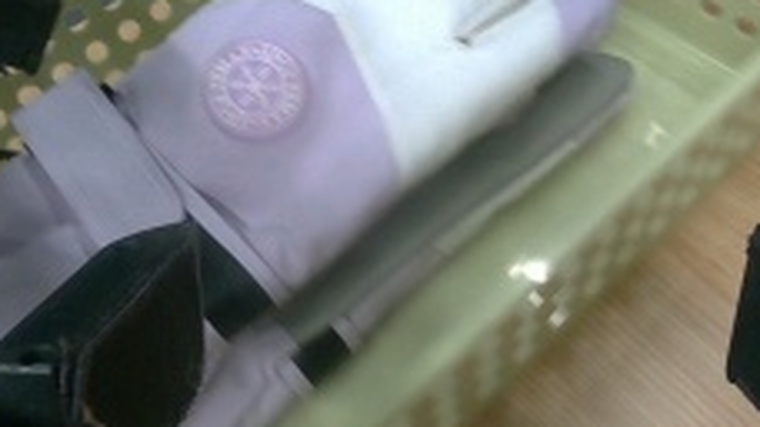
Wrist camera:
Dragging the round emblem to the left in the image: toward the centre or away from the centre?
(a) away from the centre
(b) toward the centre
Answer: (a) away from the centre
Panning which way, left or right, would be a mistake if you want the round emblem centred in the shot?
(a) left
(b) right
Answer: (b) right
